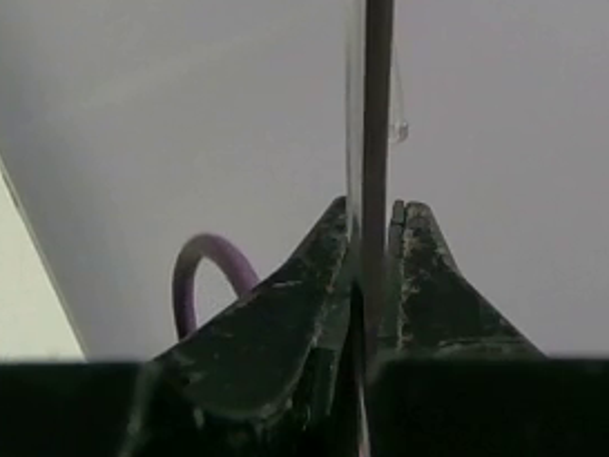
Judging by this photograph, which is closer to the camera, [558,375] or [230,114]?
[558,375]

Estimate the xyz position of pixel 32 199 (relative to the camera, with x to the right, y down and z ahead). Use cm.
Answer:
(-23.3, -2.7, 79.4)

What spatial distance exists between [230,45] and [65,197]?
0.199 metres

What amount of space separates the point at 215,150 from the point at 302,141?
75mm

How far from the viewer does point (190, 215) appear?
764mm

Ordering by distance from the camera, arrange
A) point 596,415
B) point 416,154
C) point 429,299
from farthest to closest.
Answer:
point 416,154
point 429,299
point 596,415

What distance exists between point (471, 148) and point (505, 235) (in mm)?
76

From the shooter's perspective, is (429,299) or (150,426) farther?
(429,299)

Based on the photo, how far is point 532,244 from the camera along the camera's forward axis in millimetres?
699

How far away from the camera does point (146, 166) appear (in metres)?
0.764

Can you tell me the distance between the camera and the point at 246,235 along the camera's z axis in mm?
756

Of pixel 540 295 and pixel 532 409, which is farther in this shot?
pixel 540 295

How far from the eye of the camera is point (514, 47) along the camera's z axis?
668mm

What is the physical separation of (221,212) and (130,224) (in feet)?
0.270

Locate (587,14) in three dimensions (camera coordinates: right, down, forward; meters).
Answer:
(0.220, -0.165, 0.648)

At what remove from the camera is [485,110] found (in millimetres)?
685

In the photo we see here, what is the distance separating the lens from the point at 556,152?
67.8 centimetres

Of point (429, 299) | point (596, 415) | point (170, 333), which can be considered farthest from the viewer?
point (170, 333)

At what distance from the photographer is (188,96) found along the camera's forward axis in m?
0.742

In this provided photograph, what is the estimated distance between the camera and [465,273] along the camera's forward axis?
0.718 metres

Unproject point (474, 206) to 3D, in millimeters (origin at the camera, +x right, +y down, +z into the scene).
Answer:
(137, -18, 704)

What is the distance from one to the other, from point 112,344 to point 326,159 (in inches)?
9.99

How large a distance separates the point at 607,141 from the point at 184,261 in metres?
0.365
